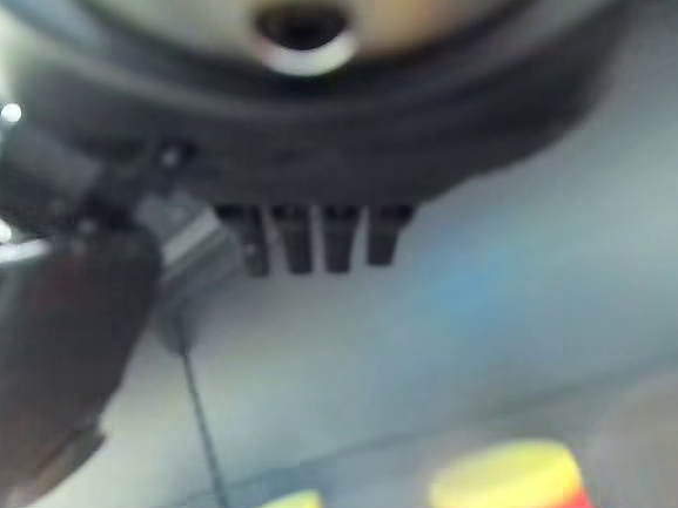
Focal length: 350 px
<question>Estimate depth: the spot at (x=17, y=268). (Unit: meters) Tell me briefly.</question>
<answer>Maybe 0.07m.</answer>
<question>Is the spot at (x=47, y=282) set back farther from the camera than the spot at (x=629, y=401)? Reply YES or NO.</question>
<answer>NO</answer>
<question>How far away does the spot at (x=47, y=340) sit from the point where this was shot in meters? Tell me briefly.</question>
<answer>Depth: 0.08m.</answer>
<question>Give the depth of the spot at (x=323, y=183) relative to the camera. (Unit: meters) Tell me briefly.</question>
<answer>I'd estimate 0.07m.</answer>
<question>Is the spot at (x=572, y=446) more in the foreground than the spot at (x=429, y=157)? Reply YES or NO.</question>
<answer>NO</answer>
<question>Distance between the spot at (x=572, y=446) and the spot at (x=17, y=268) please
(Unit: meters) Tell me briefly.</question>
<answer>The distance is about 0.36m.</answer>
